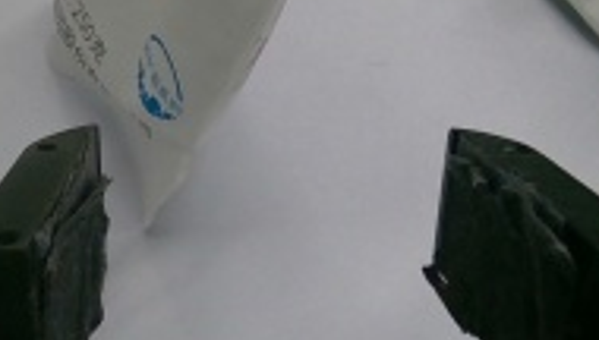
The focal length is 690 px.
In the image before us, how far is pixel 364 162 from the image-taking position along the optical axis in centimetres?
20.2

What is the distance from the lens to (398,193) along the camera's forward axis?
20.2 cm

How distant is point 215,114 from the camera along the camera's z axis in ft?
0.427

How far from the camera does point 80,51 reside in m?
0.157

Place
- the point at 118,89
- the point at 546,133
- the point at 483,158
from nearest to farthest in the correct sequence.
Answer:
the point at 483,158
the point at 118,89
the point at 546,133

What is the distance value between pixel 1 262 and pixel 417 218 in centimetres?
14.8

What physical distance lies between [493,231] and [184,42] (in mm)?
64

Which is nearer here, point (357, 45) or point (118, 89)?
point (118, 89)

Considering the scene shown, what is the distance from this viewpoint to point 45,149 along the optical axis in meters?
0.092

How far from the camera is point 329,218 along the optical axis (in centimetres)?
18.8

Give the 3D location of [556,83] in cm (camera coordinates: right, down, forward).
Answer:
(8.8, -3.0, 25.3)

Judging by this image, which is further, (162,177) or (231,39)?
(162,177)

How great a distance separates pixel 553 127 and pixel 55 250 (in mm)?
202

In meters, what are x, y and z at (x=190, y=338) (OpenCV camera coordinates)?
(-0.026, 0.039, 0.157)

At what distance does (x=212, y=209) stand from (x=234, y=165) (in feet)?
0.050

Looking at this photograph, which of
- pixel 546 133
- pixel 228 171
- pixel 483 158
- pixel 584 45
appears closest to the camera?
pixel 483 158

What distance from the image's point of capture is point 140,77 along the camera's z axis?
0.141 metres

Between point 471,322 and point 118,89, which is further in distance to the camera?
point 118,89

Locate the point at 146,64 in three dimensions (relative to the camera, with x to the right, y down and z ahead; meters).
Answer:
(-0.031, -0.022, 0.137)

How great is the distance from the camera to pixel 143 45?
136mm

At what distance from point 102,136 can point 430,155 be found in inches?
3.89

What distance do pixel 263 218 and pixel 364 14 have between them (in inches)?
3.45

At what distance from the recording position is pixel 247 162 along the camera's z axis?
186mm
